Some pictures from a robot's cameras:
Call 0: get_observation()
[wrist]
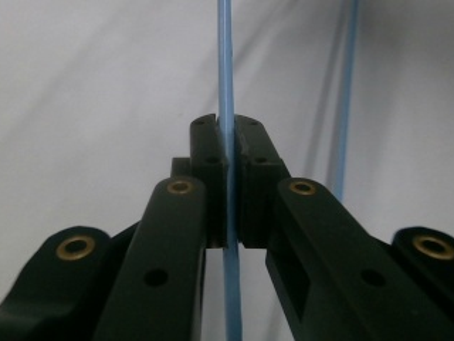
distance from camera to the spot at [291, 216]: 69 millimetres
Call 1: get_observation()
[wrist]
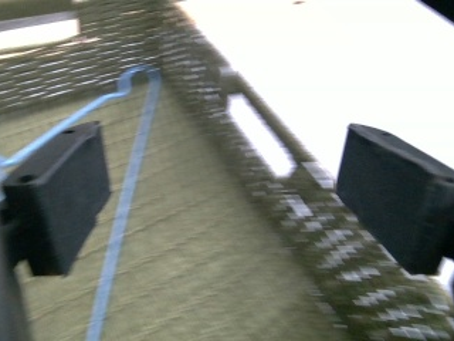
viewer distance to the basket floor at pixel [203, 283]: 255 millimetres
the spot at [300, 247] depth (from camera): 268 millimetres
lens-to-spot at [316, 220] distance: 237 millimetres
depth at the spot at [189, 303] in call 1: 244 millimetres
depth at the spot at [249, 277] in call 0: 132 millimetres
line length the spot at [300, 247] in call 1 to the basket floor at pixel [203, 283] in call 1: 87 millimetres
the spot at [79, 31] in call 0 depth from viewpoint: 160 millimetres
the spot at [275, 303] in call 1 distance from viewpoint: 260 millimetres
